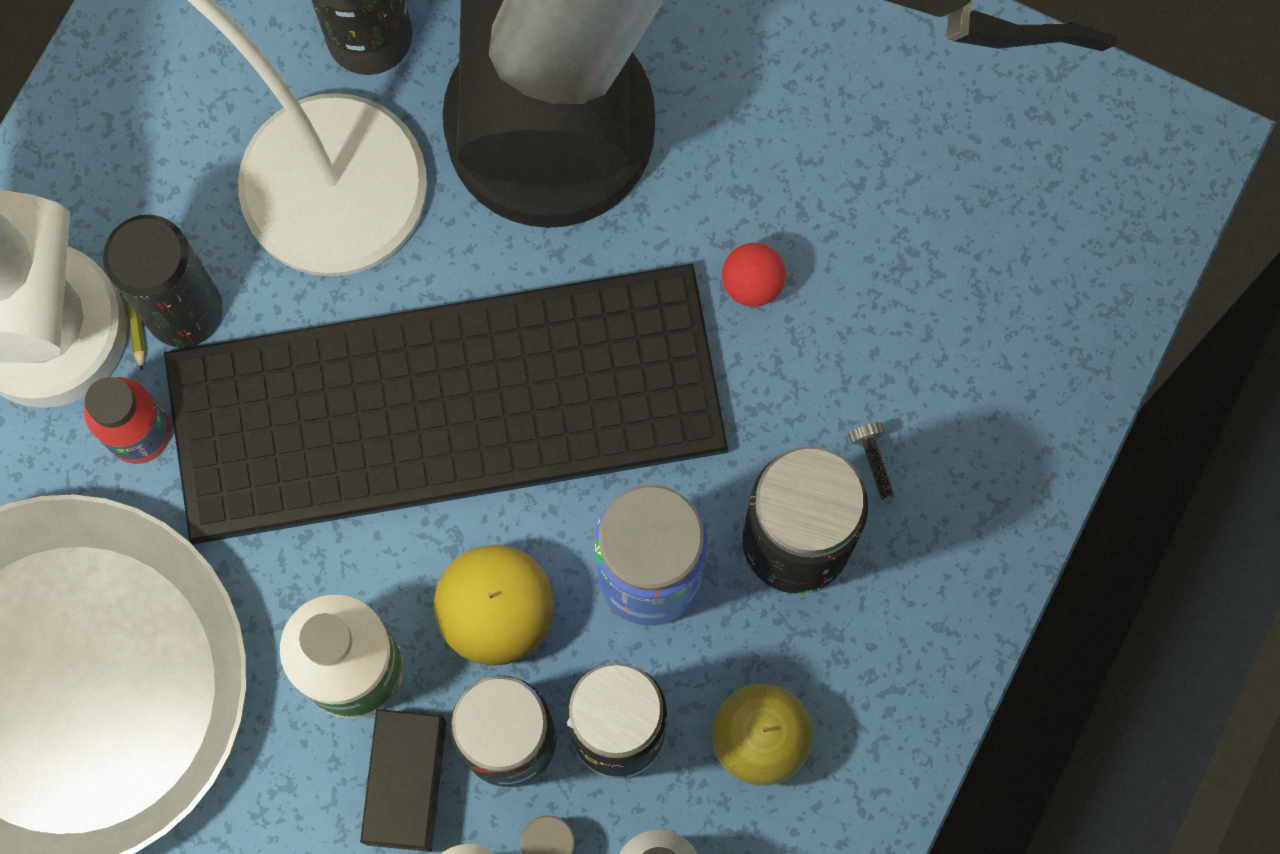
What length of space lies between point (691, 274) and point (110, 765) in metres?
0.497

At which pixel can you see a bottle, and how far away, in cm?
[126,419], 152.8 cm

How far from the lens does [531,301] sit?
5.309 ft

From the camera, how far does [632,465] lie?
5.234 feet

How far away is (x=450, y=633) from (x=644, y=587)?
154 millimetres

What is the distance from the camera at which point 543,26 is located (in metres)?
1.399

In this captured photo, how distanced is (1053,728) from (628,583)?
1.696 ft

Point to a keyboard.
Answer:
[443, 403]

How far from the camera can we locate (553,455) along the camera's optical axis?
159.2 cm

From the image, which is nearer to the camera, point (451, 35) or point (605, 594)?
point (605, 594)

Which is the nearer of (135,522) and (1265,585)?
(1265,585)

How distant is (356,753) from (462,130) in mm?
406

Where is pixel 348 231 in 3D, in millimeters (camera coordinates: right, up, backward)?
(-195, 131, -1625)

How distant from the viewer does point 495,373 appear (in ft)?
5.264

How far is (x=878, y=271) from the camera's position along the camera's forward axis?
1637 millimetres

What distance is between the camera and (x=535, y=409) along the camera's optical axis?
1602 millimetres

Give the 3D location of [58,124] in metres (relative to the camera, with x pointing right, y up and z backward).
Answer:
(-0.398, 0.207, -1.661)

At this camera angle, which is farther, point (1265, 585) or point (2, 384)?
point (2, 384)

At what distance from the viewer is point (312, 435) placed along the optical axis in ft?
5.234
